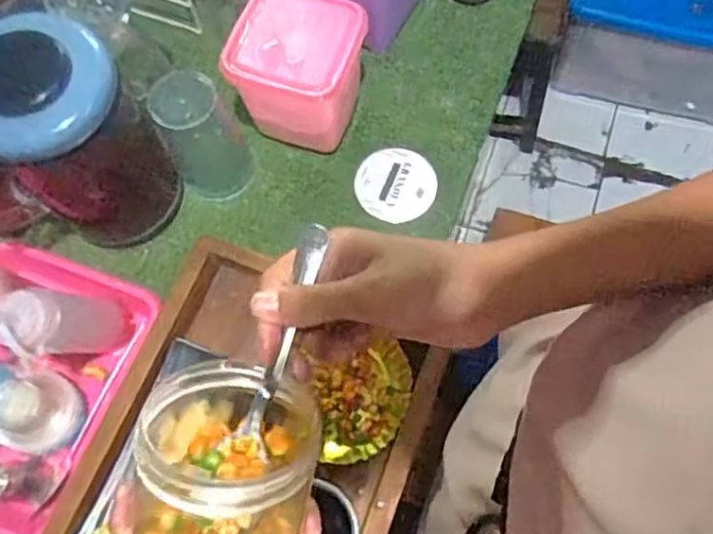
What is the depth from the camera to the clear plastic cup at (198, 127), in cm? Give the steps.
Edges: (169, 72), (234, 197)
Actual size across the line of sight ≈ 13.5 cm
Apparent size = sqrt((234 - 169)^2 + (197 - 72)^2) = 141 px
Focal length ≈ 660 px
Distance = focal length * actual size / apparent size = 660 * 13.5 / 141 = 63.2 cm
